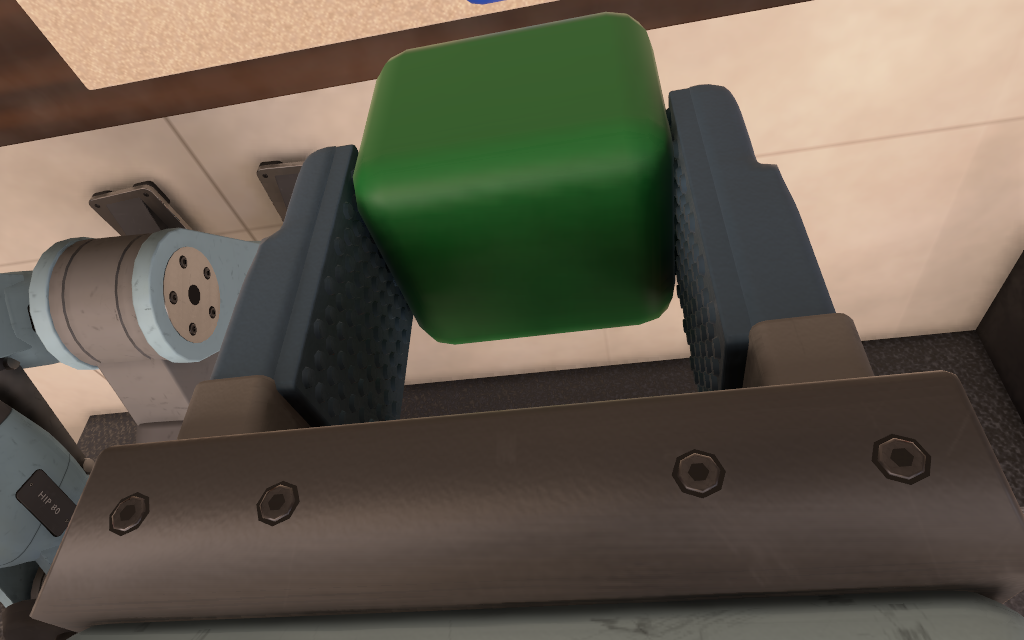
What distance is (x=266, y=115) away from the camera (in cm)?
97.6

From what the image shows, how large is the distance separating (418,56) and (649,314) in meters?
0.067

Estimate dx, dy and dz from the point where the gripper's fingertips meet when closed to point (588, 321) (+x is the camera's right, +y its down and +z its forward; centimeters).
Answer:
(1.3, 2.5, 0.1)

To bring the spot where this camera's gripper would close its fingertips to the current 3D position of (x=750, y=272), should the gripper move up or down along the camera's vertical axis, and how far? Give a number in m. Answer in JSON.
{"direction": "down", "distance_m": 0.018}

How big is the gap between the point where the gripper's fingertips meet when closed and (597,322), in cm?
2.9

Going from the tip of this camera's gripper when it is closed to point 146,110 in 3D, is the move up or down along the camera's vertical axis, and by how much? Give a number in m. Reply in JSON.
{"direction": "up", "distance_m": 0.126}

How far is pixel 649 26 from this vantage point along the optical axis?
1.355 feet

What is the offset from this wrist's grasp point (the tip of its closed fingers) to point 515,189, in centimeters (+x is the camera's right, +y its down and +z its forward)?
(-0.2, 0.4, -2.5)

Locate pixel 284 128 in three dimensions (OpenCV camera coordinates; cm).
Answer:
(-34.6, -29.1, 99.4)

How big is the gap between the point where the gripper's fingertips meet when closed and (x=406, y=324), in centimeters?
3.6

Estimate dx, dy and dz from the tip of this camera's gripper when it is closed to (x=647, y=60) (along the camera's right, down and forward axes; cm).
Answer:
(2.1, -2.1, -1.6)

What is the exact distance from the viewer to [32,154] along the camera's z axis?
1.041 metres

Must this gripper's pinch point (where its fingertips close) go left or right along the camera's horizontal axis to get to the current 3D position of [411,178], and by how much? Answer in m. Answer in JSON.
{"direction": "left", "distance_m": 0.019}

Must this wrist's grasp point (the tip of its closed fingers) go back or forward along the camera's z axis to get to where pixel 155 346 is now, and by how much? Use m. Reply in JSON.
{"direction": "forward", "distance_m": 0.461}

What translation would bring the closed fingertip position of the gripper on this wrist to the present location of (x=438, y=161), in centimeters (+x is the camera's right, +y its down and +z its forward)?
(-1.4, -0.1, -2.4)

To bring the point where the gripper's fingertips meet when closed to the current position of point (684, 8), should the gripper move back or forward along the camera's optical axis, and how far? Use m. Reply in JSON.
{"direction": "forward", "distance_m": 0.274}

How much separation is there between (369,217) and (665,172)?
0.162 feet

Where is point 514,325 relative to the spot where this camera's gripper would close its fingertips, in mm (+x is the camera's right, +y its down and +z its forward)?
(-2, 26, 3)

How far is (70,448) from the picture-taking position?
2.983ft

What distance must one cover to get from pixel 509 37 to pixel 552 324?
55 mm
